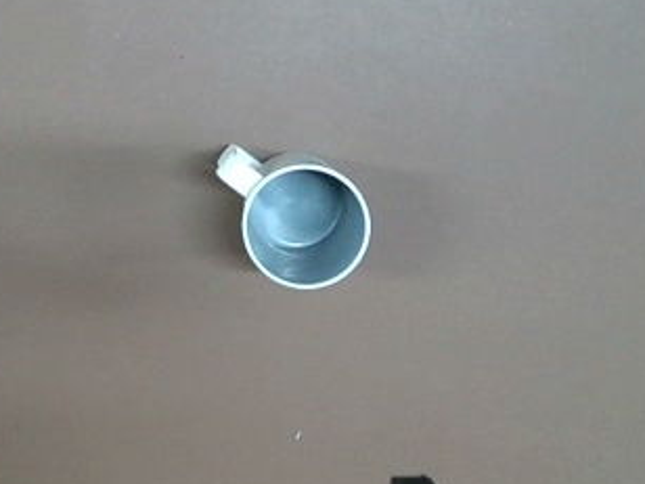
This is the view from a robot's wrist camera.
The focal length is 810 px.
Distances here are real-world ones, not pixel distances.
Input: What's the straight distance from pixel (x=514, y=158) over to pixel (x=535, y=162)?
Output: 1.6 cm
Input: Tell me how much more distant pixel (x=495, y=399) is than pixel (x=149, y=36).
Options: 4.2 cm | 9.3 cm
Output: 9.3 cm
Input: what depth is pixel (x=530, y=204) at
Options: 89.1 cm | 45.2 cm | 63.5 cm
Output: 63.5 cm
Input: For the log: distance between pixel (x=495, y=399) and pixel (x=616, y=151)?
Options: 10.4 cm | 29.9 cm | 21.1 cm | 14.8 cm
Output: 21.1 cm
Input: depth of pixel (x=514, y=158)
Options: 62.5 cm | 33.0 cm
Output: 62.5 cm
